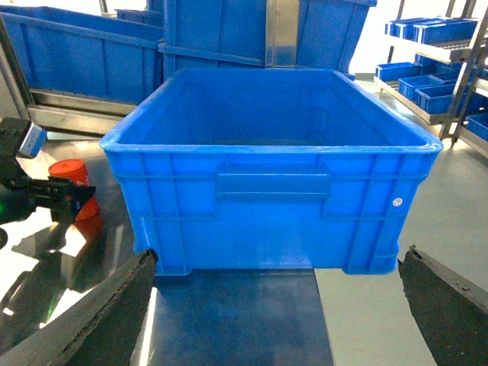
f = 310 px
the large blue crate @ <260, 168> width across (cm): 31.2
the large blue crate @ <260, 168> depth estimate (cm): 28.9
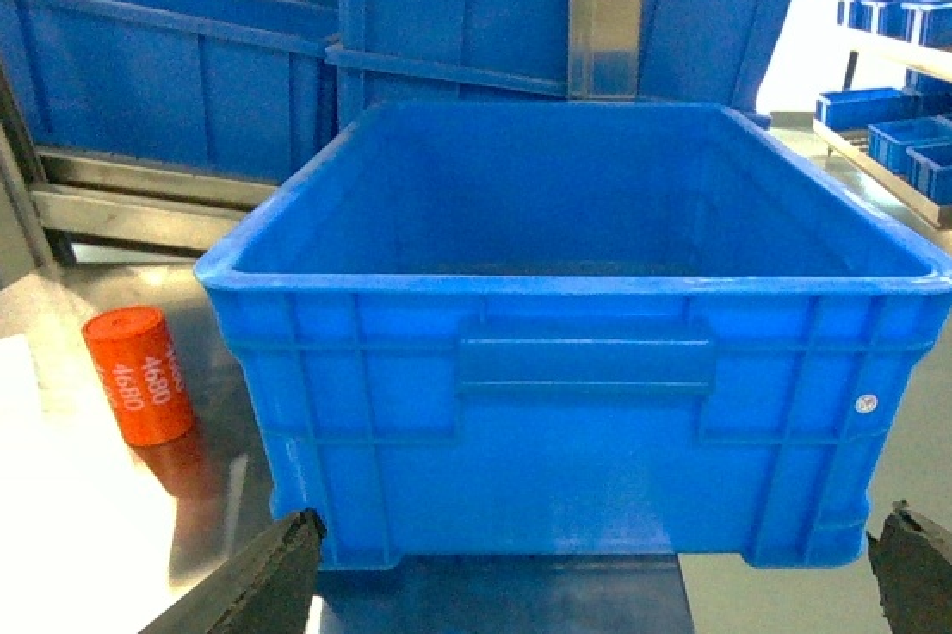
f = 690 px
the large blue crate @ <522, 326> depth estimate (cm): 28.8
